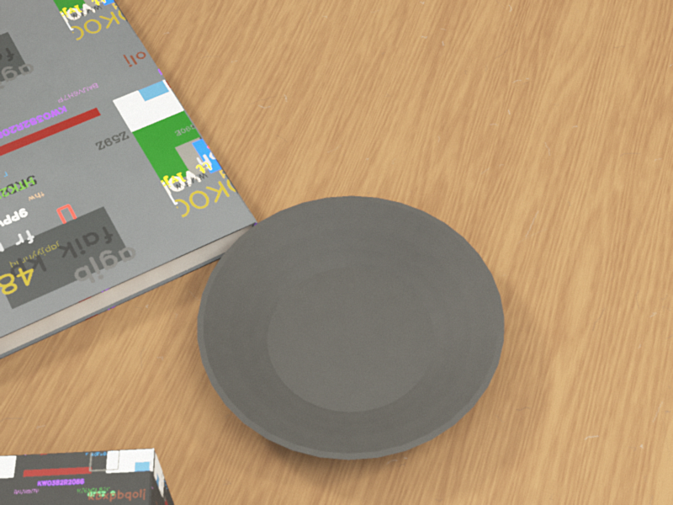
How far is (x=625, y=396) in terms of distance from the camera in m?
0.534

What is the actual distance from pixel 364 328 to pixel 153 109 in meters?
0.178

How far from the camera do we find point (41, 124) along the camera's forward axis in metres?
0.617

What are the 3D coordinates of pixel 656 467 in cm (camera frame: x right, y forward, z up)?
(14.7, 51.3, -9.9)

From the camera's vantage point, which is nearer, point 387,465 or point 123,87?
point 387,465

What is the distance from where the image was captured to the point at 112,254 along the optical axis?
0.566m

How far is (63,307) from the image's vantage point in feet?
1.800

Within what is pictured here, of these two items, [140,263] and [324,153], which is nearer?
[140,263]

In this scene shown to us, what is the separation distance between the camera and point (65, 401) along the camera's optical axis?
539 mm

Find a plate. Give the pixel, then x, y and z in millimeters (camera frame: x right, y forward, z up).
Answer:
(351,327), at (7, 554, -37)

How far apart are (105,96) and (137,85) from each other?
19 mm

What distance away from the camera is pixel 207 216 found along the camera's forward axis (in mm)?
579

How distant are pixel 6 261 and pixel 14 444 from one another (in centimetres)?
9.6

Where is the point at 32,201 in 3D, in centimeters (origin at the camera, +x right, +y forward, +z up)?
(-16.0, 58.7, 2.7)

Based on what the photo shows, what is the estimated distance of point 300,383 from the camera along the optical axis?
1.762ft

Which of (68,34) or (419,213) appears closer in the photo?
(419,213)

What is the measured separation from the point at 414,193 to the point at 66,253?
187mm

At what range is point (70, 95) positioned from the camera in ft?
2.065
